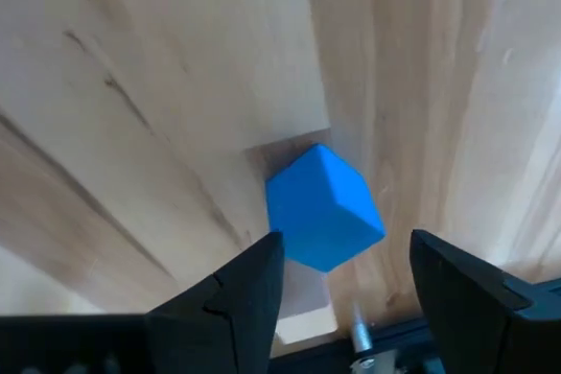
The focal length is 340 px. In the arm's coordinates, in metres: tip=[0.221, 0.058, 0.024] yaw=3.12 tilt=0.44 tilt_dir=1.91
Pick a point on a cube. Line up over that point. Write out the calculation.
Cube: at (325, 208)
Spot straight below the gripper: (349, 233)
Error right in the image ~ -0.007 m
Error up in the image ~ 0.012 m
Image right, in the arm's axes = (cos(yaw), sin(yaw)) = (cos(3.12), sin(3.12)) = (-1.000, 0.022)
Image up, in the arm's axes = (-sin(yaw), cos(yaw)) = (-0.022, -1.000)
Move = error right * image right + error up * image up = -0.007 * (-1.000, 0.022) + 0.012 * (-0.022, -1.000) = (0.007, -0.012) m
Goal = tip + move = (0.221, 0.058) + (0.007, -0.012) = (0.228, 0.046) m
Distance to move = sqrt(0.007**2 + (-0.012)**2) = 0.014 m
Lined up before moving (within 0.02 m)? 0.014 < 0.02, so yes
